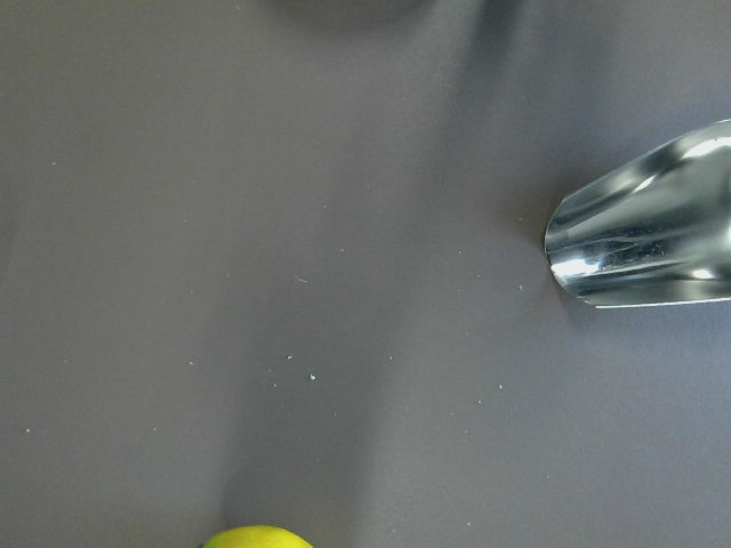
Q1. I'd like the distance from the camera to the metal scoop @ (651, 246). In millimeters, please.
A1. 314 millimeters

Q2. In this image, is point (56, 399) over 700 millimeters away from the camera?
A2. no

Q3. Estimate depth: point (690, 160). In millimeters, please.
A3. 309 millimeters

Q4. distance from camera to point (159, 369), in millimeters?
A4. 347 millimeters

